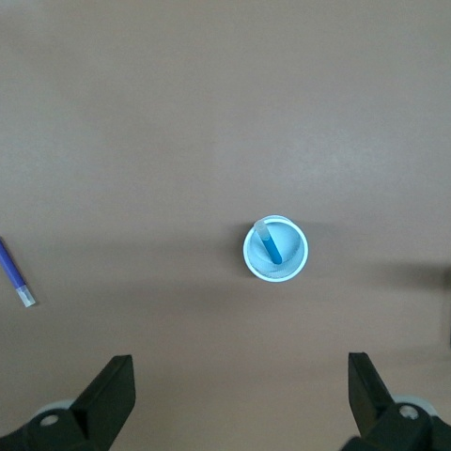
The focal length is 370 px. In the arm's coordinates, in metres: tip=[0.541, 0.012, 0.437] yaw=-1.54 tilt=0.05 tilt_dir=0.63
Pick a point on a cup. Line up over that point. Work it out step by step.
Cup: pixel (292, 267)
Spot straight below the gripper: (262, 244)
Error right in the image: about 0.044 m
Error up in the image: about -0.028 m
Image right, in the arm's axes = (cos(yaw), sin(yaw)) = (cos(-1.54), sin(-1.54)) = (0.031, -1.000)
Image up, in the arm's axes = (-sin(yaw), cos(yaw)) = (1.000, 0.031)
Move = error right * image right + error up * image up = 0.044 * (0.031, -1.000) + (-0.028) * (1.000, 0.031) = (-0.027, -0.045) m
Goal = tip + move = (0.541, 0.012) + (-0.027, -0.045) = (0.514, -0.033) m
Length of the move = sqrt((-0.027)^2 + (-0.045)^2) = 0.052 m
Lined up before the move (within 0.02 m)? 0.052 >= 0.02, so no
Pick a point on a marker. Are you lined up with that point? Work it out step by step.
Marker: pixel (271, 245)
Spot straight below the gripper: (262, 244)
Error right in the image: about 0.013 m
Error up in the image: about -0.001 m
Image right, in the arm's axes = (cos(yaw), sin(yaw)) = (cos(-1.54), sin(-1.54)) = (0.031, -1.000)
Image up, in the arm's axes = (-sin(yaw), cos(yaw)) = (1.000, 0.031)
Move = error right * image right + error up * image up = 0.013 * (0.031, -1.000) + (-0.001) * (1.000, 0.031) = (-0.001, -0.013) m
Goal = tip + move = (0.541, 0.012) + (-0.001, -0.013) = (0.540, -0.001) m
Length of the move = sqrt((-0.001)^2 + (-0.013)^2) = 0.013 m
Lined up (within 0.02 m)? 0.013 < 0.02, so yes
